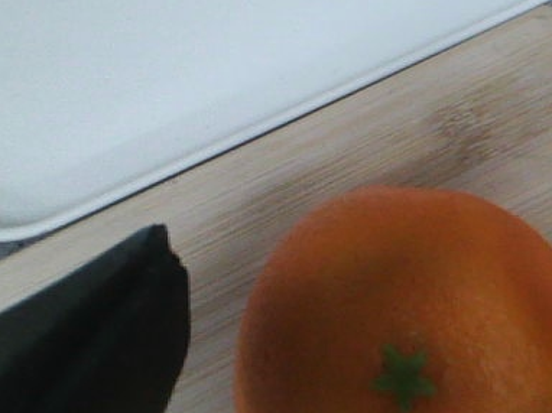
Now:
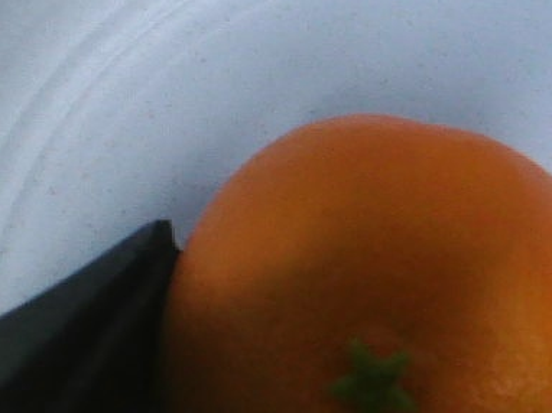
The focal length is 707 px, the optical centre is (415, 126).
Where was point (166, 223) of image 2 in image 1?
on the gripper
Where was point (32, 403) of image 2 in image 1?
on the gripper
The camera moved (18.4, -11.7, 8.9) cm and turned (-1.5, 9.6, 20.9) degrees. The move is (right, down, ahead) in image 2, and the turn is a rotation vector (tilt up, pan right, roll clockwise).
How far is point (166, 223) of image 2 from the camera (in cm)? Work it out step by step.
In image 1: it moves with the camera, so can't triangulate
Depth by eye ≈ 10.4 cm
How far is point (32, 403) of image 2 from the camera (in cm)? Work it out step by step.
In image 1: it moves with the camera, so can't triangulate
Depth by eye ≈ 7.2 cm
